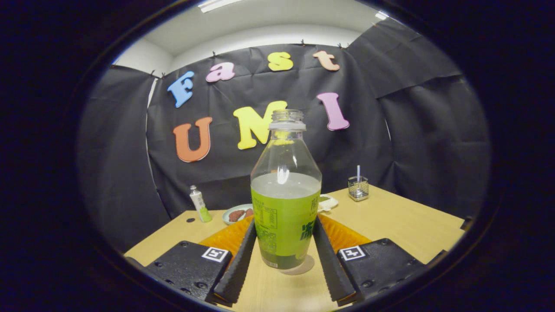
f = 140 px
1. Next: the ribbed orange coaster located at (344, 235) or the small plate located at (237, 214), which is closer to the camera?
The ribbed orange coaster.
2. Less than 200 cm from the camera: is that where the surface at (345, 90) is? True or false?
True.
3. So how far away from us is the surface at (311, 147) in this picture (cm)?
78.3 cm.
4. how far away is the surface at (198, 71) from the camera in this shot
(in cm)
76.9 cm.
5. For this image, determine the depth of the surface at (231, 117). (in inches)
31.0 in.
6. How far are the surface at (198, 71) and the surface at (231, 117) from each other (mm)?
669 mm.
